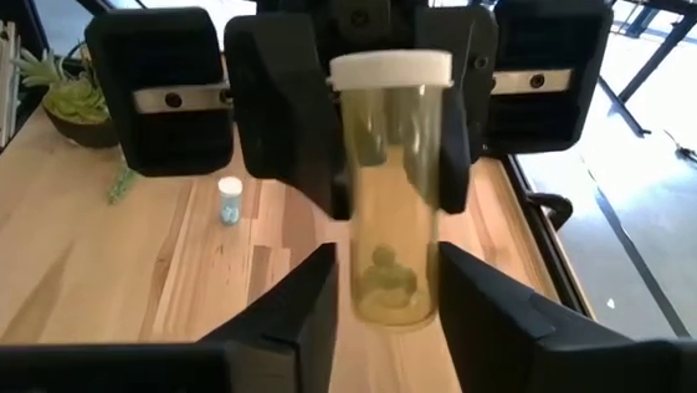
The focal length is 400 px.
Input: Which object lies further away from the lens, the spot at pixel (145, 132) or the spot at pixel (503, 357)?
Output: The spot at pixel (145, 132)
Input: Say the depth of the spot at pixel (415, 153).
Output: Approx. 9.0 cm
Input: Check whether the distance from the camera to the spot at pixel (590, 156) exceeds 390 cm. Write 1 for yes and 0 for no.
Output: 0
